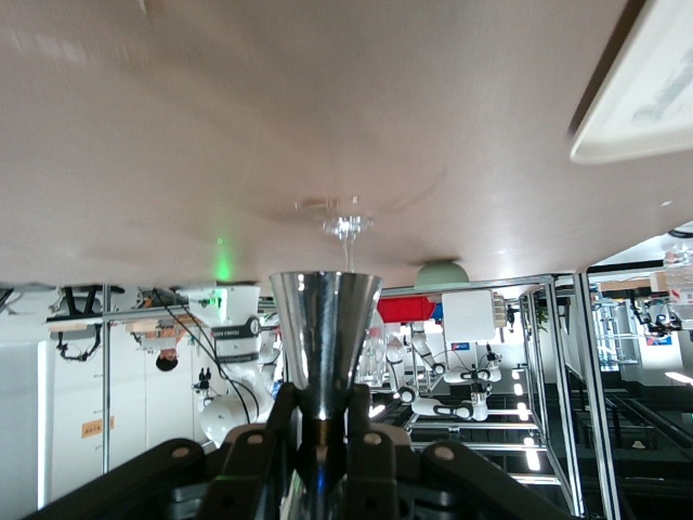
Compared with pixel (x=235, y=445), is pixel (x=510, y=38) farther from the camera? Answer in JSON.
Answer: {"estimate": true}
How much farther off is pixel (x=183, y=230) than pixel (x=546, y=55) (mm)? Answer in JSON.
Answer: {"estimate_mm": 294}
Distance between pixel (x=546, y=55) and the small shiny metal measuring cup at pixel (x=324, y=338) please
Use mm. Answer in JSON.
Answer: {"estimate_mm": 174}
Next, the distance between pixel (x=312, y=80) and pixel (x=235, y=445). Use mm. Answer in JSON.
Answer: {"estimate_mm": 169}
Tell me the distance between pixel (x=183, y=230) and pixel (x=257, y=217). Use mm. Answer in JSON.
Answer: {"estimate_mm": 100}
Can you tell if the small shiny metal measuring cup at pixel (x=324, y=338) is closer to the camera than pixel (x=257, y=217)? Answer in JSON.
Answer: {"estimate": true}
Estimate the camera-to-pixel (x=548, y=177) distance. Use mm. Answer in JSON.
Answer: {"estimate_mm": 393}
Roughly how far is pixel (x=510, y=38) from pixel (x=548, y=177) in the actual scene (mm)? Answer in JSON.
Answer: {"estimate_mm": 238}
